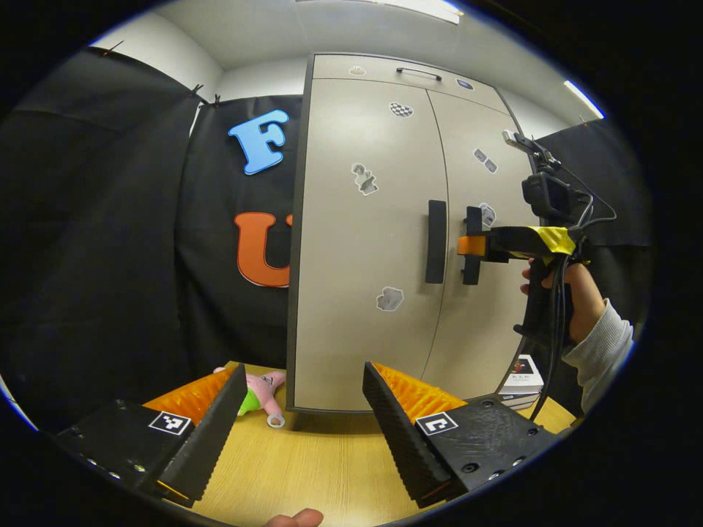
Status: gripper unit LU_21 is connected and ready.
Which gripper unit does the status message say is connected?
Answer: LU_21
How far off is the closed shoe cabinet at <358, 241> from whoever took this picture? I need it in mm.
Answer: The camera is 381 mm from the closed shoe cabinet at <358, 241>.
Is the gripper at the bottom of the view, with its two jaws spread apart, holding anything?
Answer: No, its jaws are open and nothing is held between them.
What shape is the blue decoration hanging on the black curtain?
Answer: It is shaped like the letter F.
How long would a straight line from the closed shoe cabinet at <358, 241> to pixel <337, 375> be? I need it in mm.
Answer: Just about 279 mm.
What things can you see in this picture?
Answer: There is a beige cabinet with stickers, a wooden surface, a pink plush toy, some books, large letters on a black curtain, grippers and a person's hand.
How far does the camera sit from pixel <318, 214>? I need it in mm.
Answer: The camera is 373 mm from pixel <318, 214>.
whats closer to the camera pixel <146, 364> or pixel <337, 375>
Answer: Closer: pixel <337, 375>
